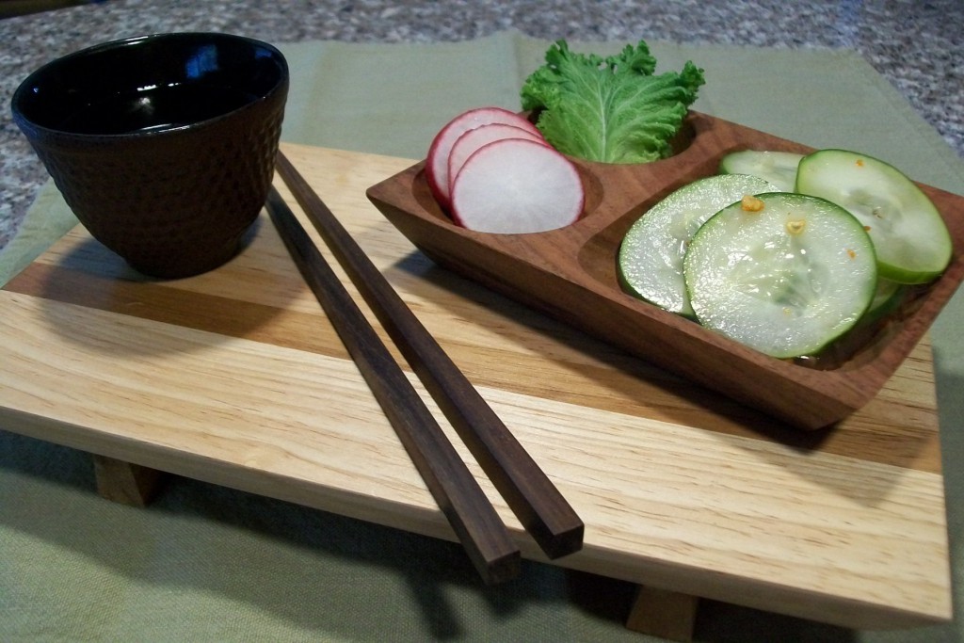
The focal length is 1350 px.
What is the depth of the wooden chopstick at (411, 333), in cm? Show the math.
Endpoints: (275, 167), (581, 549)
True size ≈ 12.1 cm
Size in pixels = sqrt((581 - 275)^2 + (549 - 167)^2) = 489 px
Depth = focal length * true size / size in pixels = 1350 * 12.1 / 489 = 33.4 cm
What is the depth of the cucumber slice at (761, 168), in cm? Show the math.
Endpoints: (720, 160), (796, 180)
True size ≈ 2.3 cm
Size in pixels = sqrt((796 - 720)^2 + (180 - 160)^2) = 79 px
Depth = focal length * true size / size in pixels = 1350 * 2.3 / 79 = 39.3 cm
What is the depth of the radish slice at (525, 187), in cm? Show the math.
Endpoints: (450, 191), (583, 191)
True size ≈ 3.8 cm
Size in pixels = 583 - 450 = 133 px
Depth = focal length * true size / size in pixels = 1350 * 3.8 / 133 = 38.6 cm
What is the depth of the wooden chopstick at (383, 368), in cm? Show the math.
Endpoints: (272, 187), (509, 577)
True size ≈ 11.3 cm
Size in pixels = sqrt((509 - 272)^2 + (577 - 187)^2) = 456 px
Depth = focal length * true size / size in pixels = 1350 * 11.3 / 456 = 33.5 cm
